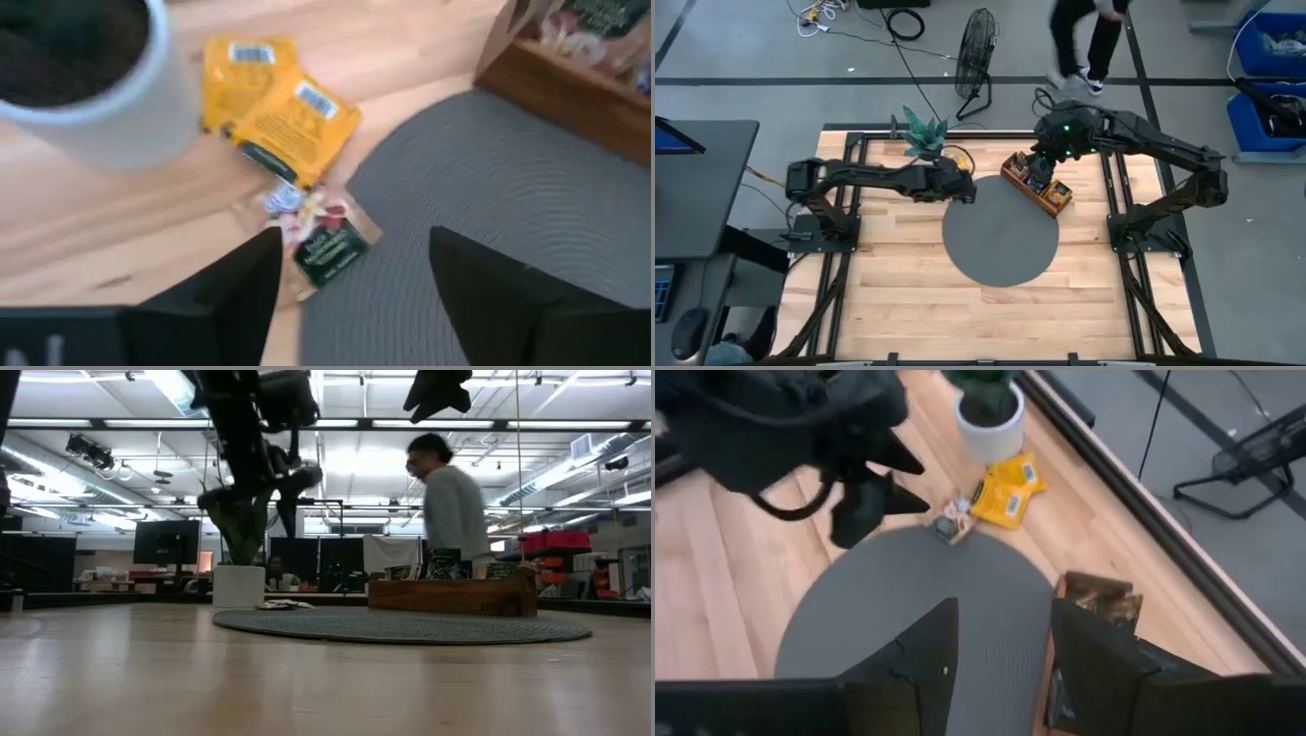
> How far from the camera would you say the spot at pixel (370, 244) is? (in cm)
21.4 cm
> The white plant pot seen at (91, 81) or the spot at pixel (604, 125): which one is farther away from the camera?
the spot at pixel (604, 125)
> Which is at a greater distance from the camera, the spot at pixel (482, 257) or the spot at pixel (411, 341)?
the spot at pixel (411, 341)
> Compare the spot at pixel (221, 298) with the spot at pixel (594, 289): which one is closer to the camera?
the spot at pixel (221, 298)
> From where this photo was taken, how far away is the spot at pixel (236, 35)? (in cm)
24.5 cm
> What distance is there between the spot at pixel (221, 298) and the white plant pot seen at (91, 81)? (in cm)
14.8 cm
